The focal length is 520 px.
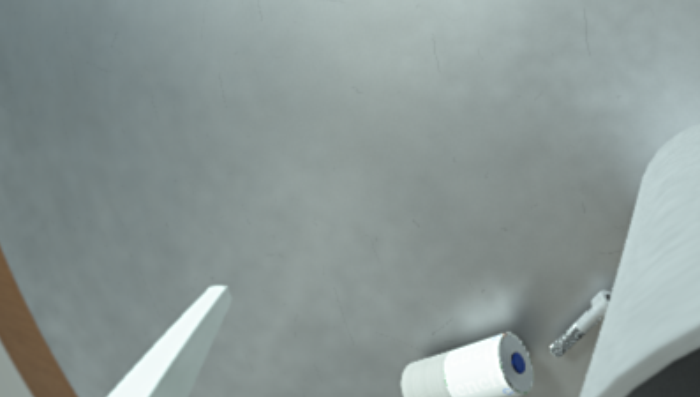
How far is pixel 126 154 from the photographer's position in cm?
27.6

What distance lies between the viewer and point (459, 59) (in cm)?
16.6

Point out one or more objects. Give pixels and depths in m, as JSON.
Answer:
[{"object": "bolt", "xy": [582, 323], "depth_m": 0.176}, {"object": "battery", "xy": [468, 376], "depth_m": 0.190}]

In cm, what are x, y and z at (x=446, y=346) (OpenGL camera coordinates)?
(4.0, -6.5, -22.0)

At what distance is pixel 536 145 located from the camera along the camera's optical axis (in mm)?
165

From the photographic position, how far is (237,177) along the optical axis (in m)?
0.238

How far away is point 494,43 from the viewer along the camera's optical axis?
0.158m

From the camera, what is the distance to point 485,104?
168 millimetres

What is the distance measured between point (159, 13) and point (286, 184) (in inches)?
3.95

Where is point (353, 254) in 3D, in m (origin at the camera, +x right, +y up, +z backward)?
(0.001, -0.024, -0.222)

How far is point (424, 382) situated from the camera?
20.5 cm

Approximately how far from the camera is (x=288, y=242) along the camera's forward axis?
23.8 centimetres
